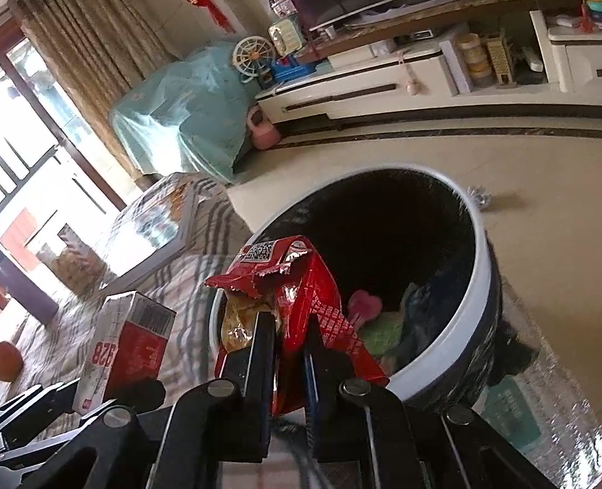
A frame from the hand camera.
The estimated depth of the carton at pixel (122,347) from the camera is 16.6 cm.
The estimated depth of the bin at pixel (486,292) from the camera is 15.9 cm.
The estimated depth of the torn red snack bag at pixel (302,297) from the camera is 11.7 cm.
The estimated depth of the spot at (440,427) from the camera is 6.4 cm.
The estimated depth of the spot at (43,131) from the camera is 287.7 cm.
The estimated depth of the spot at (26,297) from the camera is 52.0 cm.
